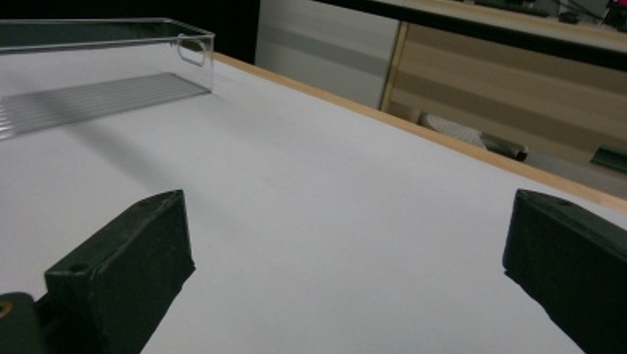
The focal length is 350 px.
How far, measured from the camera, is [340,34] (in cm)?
153.9

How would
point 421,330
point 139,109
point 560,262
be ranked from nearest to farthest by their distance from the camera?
point 560,262 < point 421,330 < point 139,109

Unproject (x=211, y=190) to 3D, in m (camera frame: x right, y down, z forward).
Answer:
(-0.081, 0.011, 0.276)

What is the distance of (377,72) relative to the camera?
4.948ft

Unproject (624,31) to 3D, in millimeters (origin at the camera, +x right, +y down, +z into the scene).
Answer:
(1026, -482, 1134)

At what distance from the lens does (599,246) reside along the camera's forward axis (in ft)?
0.22

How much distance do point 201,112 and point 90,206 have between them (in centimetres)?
19.2

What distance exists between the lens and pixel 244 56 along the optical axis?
1.57 m

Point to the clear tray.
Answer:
(91,69)

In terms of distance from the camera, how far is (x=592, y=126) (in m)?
1.15

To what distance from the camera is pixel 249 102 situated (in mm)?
449

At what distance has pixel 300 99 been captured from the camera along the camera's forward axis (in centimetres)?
48.7

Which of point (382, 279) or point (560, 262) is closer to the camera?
point (560, 262)

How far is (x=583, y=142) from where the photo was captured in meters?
1.19

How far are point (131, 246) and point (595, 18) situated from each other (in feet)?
6.85

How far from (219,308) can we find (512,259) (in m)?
0.15

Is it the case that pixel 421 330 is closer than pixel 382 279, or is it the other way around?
pixel 421 330

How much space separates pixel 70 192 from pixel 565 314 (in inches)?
11.46
